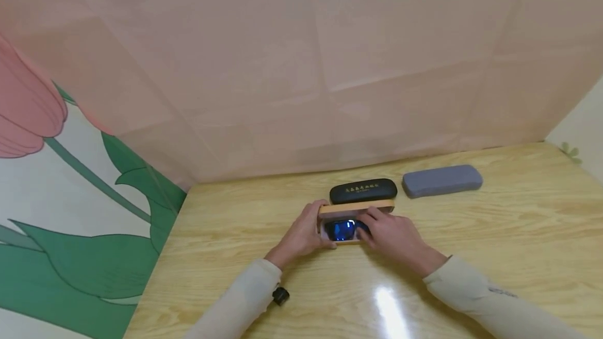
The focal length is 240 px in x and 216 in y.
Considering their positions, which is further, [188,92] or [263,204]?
[263,204]

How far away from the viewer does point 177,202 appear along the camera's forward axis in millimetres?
719

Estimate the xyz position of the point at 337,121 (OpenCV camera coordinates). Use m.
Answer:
(0.082, -0.121, 0.555)

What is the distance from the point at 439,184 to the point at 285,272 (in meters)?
0.403

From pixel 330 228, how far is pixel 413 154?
32.7 centimetres

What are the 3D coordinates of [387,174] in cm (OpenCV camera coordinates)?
(22.5, 1.4, 64.3)

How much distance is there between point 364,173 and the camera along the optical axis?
26.74 inches

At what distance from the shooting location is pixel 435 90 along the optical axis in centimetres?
51.3

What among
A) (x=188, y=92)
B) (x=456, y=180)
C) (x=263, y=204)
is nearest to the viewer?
(x=188, y=92)

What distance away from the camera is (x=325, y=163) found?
0.677m

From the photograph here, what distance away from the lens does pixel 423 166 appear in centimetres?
65.1

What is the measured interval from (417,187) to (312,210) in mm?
253

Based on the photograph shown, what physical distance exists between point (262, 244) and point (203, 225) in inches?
7.52

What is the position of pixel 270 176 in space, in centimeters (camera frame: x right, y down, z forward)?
(-9.4, 2.3, 73.4)

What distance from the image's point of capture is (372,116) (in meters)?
0.556

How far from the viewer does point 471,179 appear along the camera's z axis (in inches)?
21.76

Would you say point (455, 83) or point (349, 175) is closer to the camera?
point (455, 83)

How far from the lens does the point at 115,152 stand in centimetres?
54.2

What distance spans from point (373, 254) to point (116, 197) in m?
0.544

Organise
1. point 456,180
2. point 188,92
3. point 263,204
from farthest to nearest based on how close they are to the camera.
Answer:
point 263,204, point 456,180, point 188,92

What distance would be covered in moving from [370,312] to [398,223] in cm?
18.4

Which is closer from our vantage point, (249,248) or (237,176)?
(249,248)

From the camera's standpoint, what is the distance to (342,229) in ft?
1.877
